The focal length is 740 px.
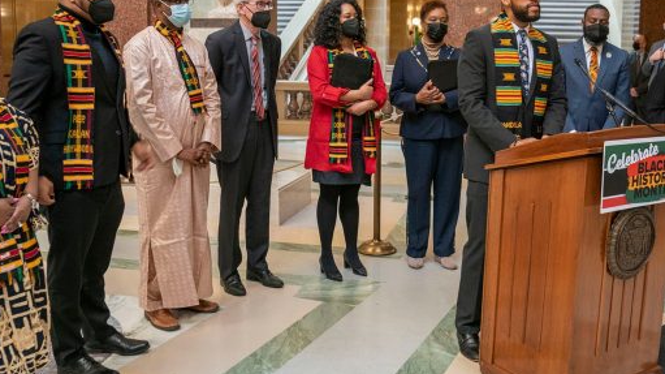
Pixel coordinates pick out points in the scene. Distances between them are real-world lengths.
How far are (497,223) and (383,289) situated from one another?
1.56m

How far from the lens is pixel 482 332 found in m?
3.36

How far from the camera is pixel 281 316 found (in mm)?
4148

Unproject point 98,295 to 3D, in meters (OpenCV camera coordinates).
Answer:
(-1.11, 0.51, 3.62)

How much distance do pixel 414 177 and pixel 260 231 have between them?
1120mm

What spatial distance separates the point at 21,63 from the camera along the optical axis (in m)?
3.02

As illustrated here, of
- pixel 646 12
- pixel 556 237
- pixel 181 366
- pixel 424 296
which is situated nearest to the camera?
pixel 556 237

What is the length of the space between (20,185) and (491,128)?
1.96 meters

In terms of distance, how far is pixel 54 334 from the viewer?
338cm

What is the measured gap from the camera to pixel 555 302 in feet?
9.40

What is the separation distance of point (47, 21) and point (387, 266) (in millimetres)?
2834

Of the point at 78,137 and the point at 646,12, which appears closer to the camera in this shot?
the point at 78,137

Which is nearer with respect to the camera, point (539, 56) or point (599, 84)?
point (539, 56)

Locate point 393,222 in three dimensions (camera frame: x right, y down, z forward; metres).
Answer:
(0.53, 0.30, 6.40)

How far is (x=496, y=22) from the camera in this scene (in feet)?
11.5

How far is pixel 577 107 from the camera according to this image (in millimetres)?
4998

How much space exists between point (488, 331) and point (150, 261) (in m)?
1.81

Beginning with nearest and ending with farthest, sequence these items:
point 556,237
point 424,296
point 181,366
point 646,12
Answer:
point 556,237 < point 181,366 < point 424,296 < point 646,12

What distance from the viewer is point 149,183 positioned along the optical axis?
3844 millimetres

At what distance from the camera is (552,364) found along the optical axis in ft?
9.63

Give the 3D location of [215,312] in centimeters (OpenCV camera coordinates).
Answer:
(-65, 69, 423)

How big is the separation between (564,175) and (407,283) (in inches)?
83.0

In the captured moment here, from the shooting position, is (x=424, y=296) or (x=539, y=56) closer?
(x=539, y=56)
